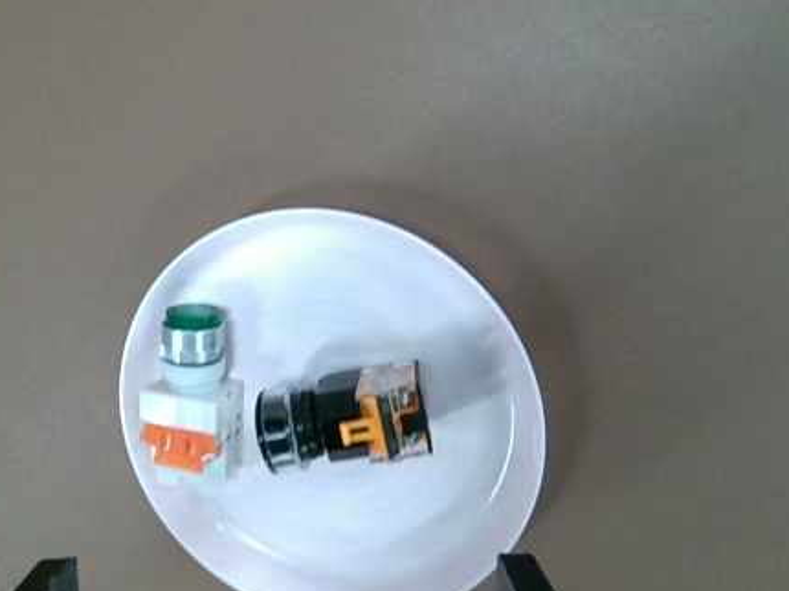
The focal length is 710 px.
**is the switch near (344, 415) too far away for the fingertips if they can only reach 20 cm?**
no

**Keeping the gripper fixed, which way in the image must the green cap near (193, 318) be moved to line up with it: left or right?**
right

**Would a person carrying the plate near (347, 546) over to the green cap near (193, 318) have to move it toward the right or the left side of the photo?**
left

**Which is it in the photo: is the green cap near (193, 318) up or down from the switch near (344, 415)?**
up

**With the switch near (344, 415) as the fixed target, is the plate near (347, 546) moved down or up in the image?**
up

